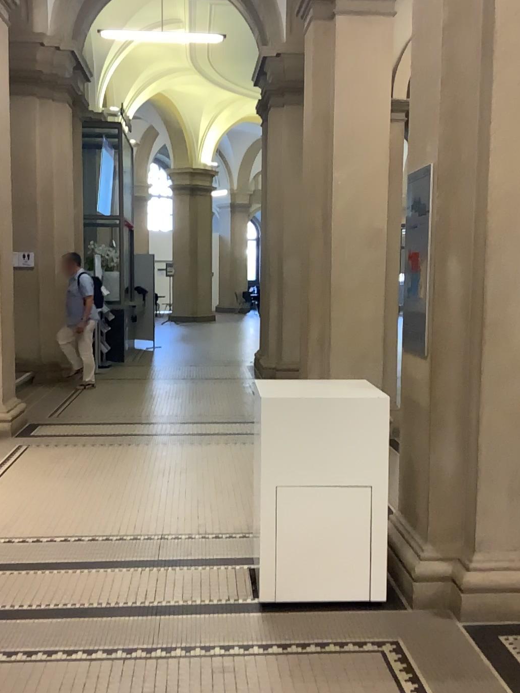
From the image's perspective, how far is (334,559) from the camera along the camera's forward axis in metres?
3.78

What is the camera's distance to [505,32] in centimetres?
353

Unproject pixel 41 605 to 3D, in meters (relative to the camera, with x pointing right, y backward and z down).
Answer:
(-1.01, -3.77, 1.20)

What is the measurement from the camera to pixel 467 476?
148 inches

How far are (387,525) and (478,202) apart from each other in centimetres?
166

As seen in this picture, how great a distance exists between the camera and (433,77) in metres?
3.74

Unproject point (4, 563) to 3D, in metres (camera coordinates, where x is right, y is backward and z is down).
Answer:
(-1.35, -4.26, 1.14)

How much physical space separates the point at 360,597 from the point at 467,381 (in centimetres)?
111

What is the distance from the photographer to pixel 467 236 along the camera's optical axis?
3666mm

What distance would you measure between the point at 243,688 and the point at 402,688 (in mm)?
599

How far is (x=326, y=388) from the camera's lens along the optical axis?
3748 millimetres

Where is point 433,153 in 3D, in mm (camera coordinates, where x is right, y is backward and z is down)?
(803, -3742, -895)

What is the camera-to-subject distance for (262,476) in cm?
375

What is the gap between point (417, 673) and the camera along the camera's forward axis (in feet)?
10.4

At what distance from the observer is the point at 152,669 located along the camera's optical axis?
3183 millimetres
